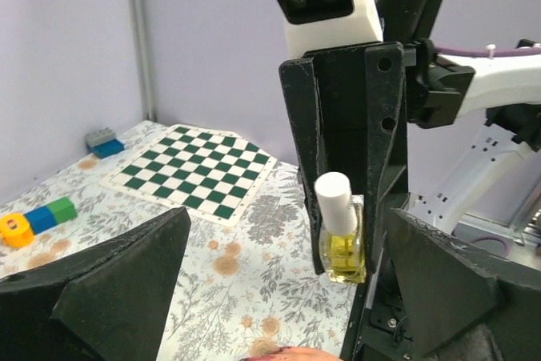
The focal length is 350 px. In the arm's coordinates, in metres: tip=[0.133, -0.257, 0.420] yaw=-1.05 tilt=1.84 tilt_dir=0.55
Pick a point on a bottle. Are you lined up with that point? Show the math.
Bottle: pixel (341, 236)
Where the gripper would land if lowered straight down: below the image
Error right in the image ≈ 0.030 m
Error up in the image ≈ 0.010 m
Image right, in the arm's axes = (cos(yaw), sin(yaw)) = (cos(-1.05), sin(-1.05)) = (0.498, -0.867)
Image up, in the arm's axes = (-sin(yaw), cos(yaw)) = (0.867, 0.498)
Move = error right × image right + error up × image up = 0.030 × (0.498, -0.867) + 0.010 × (0.867, 0.498) = (0.024, -0.021) m
New position = tip + move = (0.133, -0.257) + (0.024, -0.021) = (0.157, -0.278) m
Distance to move = √(0.024² + (-0.021)²) = 0.032 m
Lined up (within 0.02 m)? 0.032 ≥ 0.02, so no
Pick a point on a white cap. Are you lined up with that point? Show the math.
White cap: pixel (331, 185)
Where the gripper would land if lowered straight down: below the image
Error right in the image ≈ 0.020 m
Error up in the image ≈ 0.013 m
Image right, in the arm's axes = (cos(yaw), sin(yaw)) = (cos(-1.05), sin(-1.05)) = (0.498, -0.867)
Image up, in the arm's axes = (-sin(yaw), cos(yaw)) = (0.867, 0.498)
Move = error right × image right + error up × image up = 0.020 × (0.498, -0.867) + 0.013 × (0.867, 0.498) = (0.021, -0.011) m
New position = tip + move = (0.133, -0.257) + (0.021, -0.011) = (0.154, -0.268) m
Distance to move = √(0.021² + (-0.011)²) = 0.024 m
Lined up (within 0.02 m)? 0.024 ≥ 0.02, so no
